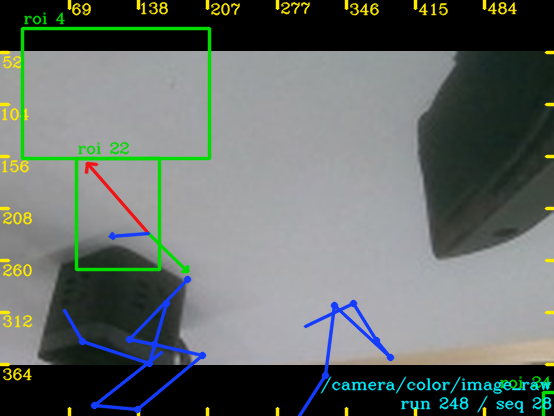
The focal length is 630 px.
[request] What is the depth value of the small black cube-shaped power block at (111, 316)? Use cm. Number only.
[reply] 31.4
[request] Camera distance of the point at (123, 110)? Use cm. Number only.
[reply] 24.3
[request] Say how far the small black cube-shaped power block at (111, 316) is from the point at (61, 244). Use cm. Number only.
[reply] 5.6
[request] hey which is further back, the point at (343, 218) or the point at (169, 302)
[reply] point at (169, 302)
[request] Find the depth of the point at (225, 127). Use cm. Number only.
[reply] 24.9
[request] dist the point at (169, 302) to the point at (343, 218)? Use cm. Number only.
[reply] 11.5
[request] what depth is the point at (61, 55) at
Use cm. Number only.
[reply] 21.9
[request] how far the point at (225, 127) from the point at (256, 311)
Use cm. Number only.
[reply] 17.3
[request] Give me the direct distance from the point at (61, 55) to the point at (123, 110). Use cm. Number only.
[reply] 3.3
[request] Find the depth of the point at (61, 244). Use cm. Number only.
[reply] 33.9
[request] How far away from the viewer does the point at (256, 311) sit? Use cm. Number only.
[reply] 39.3
